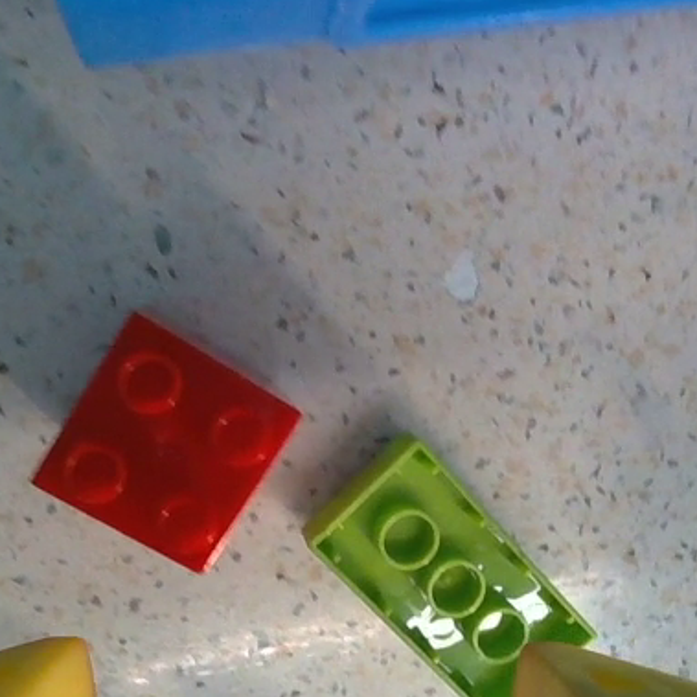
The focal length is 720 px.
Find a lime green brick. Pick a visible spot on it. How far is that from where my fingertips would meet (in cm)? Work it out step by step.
Where the fingertips would meet: pixel (302, 679), depth: about 9.3 cm
Lime green brick: pixel (405, 536), depth: about 15.2 cm
Forward = object depth - fingertip depth = 15.2 - 9.3 = 5.9 cm
Right of the fingertips: about 2.3 cm
Down from the fingertips: about -0.9 cm
Total distance = sqrt(forward^2 + right^2 + down^2) = sqrt(5.9^2 + 2.3^2 + (-0.9)^2) = 6.4 cm
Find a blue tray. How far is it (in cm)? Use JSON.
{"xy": [122, 17], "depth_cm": 9.4}
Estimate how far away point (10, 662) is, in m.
0.08
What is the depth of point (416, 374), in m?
0.16
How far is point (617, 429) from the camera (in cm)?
16.5
